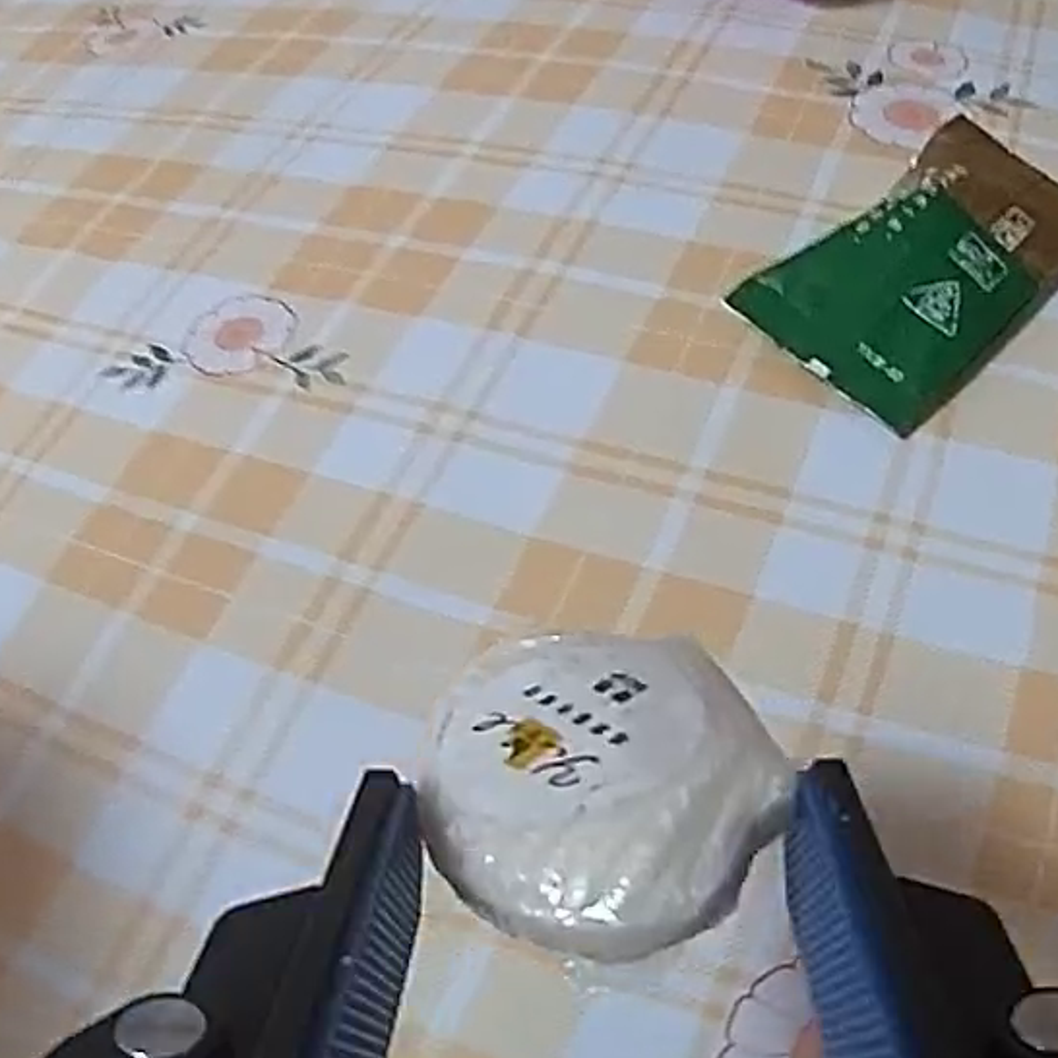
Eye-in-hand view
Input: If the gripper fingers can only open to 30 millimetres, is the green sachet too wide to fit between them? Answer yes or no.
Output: Yes.
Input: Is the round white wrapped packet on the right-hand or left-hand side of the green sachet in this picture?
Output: Left.
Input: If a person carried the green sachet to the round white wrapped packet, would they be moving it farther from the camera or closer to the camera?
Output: Closer.
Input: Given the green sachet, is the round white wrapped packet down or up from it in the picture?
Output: Down.
